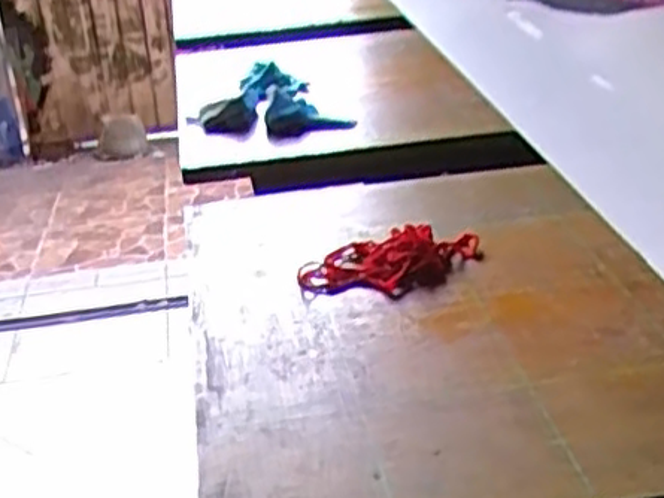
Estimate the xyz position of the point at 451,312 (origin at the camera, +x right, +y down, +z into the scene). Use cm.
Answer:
(8.0, 4.2, 58.4)

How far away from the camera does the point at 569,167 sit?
76.4cm

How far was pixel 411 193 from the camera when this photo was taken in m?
0.75

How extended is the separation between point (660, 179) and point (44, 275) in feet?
6.73

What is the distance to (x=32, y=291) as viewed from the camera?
2411mm

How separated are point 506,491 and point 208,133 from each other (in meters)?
0.58

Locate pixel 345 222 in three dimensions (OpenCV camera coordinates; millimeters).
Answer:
(14, -27, 903)

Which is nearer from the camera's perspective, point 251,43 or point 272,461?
point 272,461

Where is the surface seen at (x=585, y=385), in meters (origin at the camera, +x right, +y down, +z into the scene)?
(0.147, 0.079, 0.512)

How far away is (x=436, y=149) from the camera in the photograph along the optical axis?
2.687ft

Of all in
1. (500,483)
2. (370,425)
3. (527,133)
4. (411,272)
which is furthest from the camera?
(527,133)

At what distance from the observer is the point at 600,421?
48.6cm

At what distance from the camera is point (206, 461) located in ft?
1.54

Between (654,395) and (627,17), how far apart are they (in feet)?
2.26

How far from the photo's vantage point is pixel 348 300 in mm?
606

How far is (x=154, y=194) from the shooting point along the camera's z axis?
289.7 centimetres

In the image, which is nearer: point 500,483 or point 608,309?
point 500,483

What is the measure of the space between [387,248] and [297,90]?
372mm

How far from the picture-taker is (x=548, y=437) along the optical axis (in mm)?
477

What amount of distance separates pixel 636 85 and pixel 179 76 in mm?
566

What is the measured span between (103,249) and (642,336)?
2.18m

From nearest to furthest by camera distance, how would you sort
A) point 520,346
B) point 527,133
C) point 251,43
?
point 520,346, point 527,133, point 251,43

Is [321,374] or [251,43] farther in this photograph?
[251,43]
